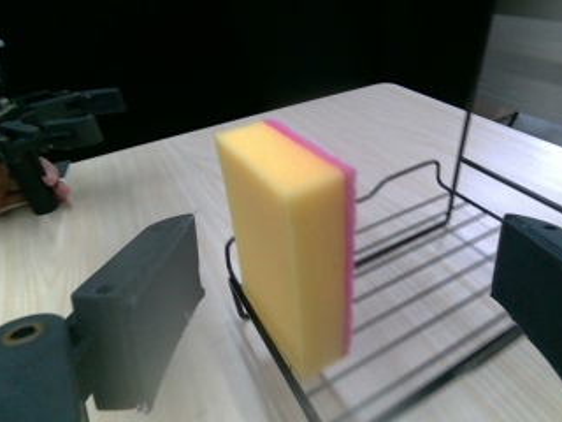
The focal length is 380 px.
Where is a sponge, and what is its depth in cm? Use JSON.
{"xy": [288, 180], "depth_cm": 13.4}
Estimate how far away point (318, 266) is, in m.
0.151
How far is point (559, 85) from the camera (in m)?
1.258
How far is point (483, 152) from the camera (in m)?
0.430
